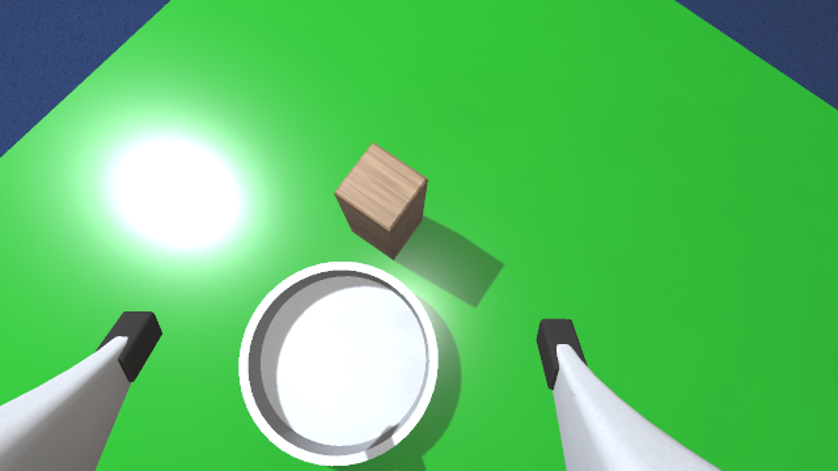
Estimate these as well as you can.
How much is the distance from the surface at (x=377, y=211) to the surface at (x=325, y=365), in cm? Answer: About 8.9 cm
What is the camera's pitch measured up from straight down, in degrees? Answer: About 12 degrees
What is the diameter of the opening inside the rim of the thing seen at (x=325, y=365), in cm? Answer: About 7.8 cm
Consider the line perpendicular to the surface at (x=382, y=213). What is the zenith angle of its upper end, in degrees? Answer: About 1 degree
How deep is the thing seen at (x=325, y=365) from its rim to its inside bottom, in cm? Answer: About 1.6 cm
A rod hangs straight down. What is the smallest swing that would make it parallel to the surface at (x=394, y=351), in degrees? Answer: About 90 degrees
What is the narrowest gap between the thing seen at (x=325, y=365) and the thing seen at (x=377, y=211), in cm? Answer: About 0.9 cm
